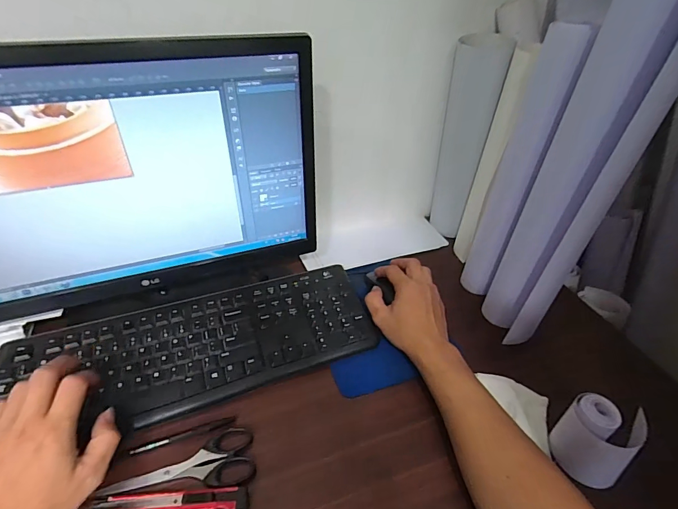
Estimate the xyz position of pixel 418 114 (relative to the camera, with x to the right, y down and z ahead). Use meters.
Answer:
(0.129, -0.227, 0.609)

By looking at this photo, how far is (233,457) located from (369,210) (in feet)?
1.437

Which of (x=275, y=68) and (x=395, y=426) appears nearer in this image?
(x=275, y=68)

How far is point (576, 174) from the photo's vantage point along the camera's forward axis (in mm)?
390

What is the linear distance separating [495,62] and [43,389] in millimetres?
642

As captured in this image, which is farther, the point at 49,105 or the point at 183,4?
the point at 183,4

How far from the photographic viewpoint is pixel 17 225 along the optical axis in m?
0.436

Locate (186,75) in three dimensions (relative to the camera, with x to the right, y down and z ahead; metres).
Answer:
(-0.148, -0.173, 0.365)

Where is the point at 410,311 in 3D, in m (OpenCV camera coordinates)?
(0.093, 0.074, 0.490)

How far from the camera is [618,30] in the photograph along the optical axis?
1.056ft

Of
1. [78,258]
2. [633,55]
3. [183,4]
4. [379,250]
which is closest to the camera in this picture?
[633,55]

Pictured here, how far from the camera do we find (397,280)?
1.694 ft

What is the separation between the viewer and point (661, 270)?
674mm

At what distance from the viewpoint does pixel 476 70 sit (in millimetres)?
545

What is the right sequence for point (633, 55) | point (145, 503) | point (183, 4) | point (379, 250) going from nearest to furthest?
point (633, 55) → point (145, 503) → point (183, 4) → point (379, 250)

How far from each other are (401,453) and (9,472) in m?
0.349

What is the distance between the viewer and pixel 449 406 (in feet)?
1.360

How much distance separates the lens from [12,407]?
12.67 inches

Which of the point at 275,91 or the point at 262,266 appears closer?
the point at 275,91

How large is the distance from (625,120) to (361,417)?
15.74 inches

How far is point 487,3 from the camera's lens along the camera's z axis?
1.725 feet

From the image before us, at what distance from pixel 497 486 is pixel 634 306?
609 millimetres

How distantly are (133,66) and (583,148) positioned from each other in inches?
17.24
